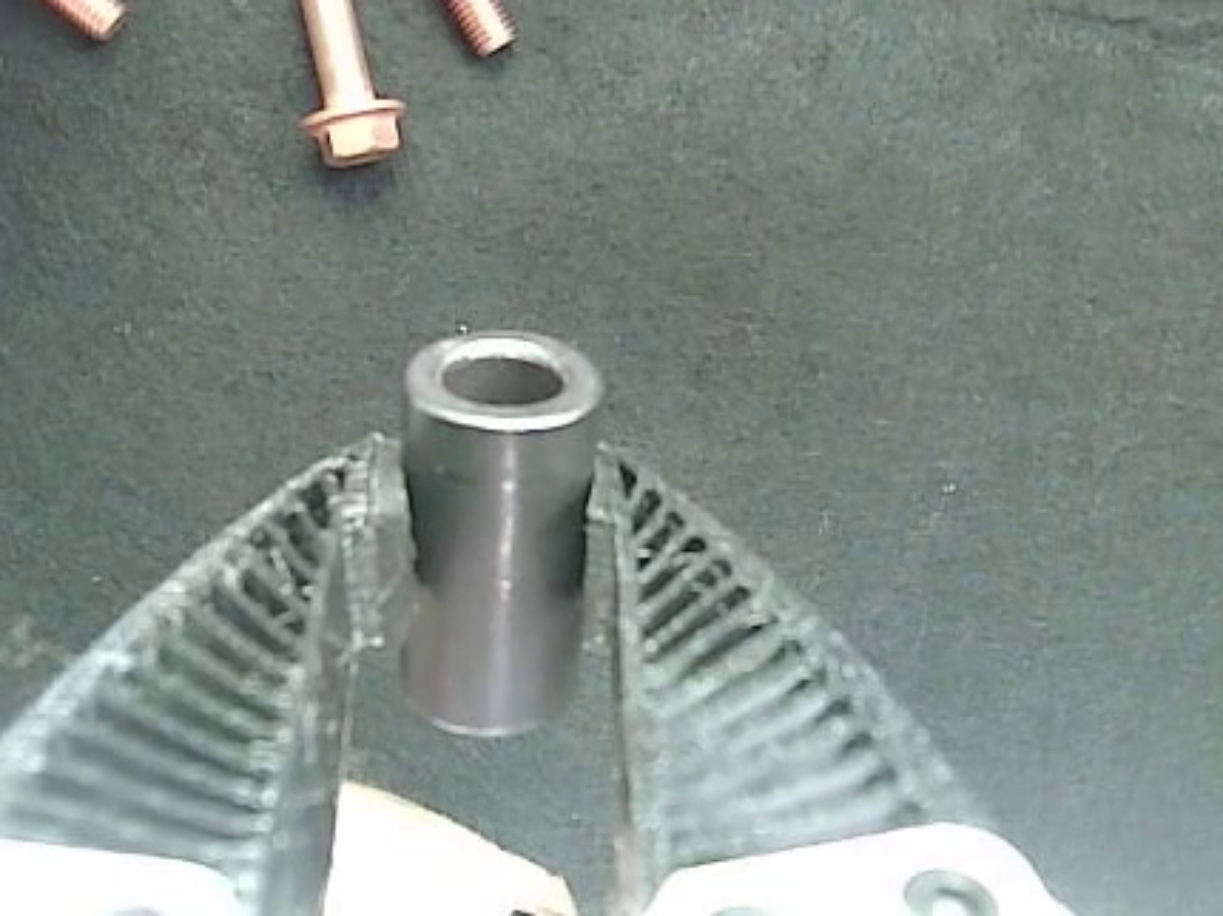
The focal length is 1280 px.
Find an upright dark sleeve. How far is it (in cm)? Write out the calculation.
Location: (501, 564)
Edge pixels: (504, 331), (504, 735)
Apparent span = 735 - 331 = 404 px
Real span ~ 4.3 cm
Depth = focal length * real span / apparent span = 1280 * 4.3 / 404 = 13.6 cm
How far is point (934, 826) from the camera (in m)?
0.084
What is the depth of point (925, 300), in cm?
27.1
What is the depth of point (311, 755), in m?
0.095
